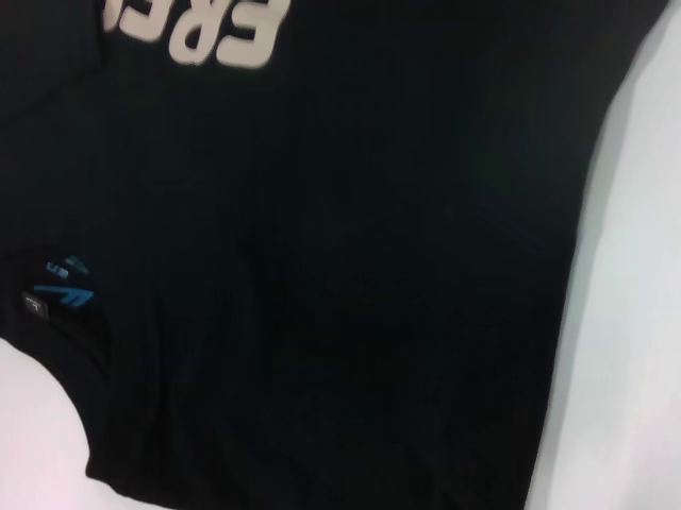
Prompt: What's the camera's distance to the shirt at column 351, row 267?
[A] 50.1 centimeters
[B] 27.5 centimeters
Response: B

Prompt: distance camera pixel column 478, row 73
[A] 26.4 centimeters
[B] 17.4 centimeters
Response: A

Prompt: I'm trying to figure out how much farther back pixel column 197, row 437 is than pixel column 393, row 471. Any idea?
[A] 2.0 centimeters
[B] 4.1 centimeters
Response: B

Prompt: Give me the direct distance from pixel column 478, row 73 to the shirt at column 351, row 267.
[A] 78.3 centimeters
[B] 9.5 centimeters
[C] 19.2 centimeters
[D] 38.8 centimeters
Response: B

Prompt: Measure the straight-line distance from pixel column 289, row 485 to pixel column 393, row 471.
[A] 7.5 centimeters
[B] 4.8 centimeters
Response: B

